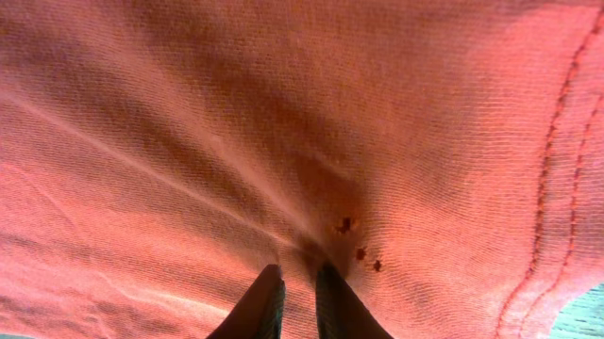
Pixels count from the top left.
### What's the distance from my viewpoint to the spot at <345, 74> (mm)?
64 millimeters

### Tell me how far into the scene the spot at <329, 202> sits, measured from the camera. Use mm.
80 millimeters

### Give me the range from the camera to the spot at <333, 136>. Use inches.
2.9 inches

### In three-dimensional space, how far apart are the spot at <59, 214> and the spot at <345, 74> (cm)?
10.5 centimeters

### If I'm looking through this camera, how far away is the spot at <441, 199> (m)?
0.069 meters

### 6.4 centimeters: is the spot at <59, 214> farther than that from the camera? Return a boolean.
True

